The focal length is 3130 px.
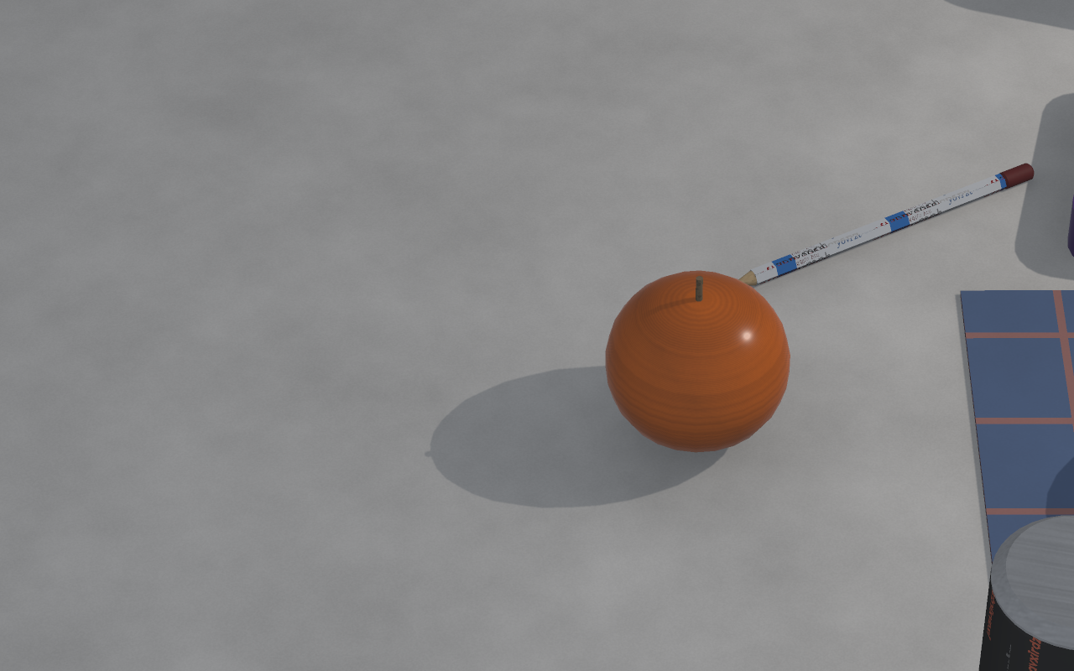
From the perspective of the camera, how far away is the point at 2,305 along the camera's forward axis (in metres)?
1.213

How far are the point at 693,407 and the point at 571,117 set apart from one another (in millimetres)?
216

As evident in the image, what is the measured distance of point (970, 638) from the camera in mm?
1082

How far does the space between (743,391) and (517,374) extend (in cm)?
10.6

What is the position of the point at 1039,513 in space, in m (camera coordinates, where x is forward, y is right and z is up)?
(1.121, 0.180, -0.064)

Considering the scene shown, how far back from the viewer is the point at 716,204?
124.8cm

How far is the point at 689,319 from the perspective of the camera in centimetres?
111.2

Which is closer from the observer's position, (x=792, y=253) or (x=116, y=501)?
(x=116, y=501)

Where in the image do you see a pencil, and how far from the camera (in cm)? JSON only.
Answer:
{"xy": [888, 225], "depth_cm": 122.8}

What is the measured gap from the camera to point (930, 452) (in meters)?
1.147

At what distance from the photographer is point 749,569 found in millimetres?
1106

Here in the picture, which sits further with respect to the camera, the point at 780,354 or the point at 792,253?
the point at 792,253

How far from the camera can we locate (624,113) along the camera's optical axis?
4.232 feet

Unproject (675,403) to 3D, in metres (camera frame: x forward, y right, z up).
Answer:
(1.111, 0.049, -0.024)

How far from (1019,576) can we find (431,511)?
0.900ft

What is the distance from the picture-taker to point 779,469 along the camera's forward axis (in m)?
1.142

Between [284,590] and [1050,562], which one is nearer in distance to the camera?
[1050,562]
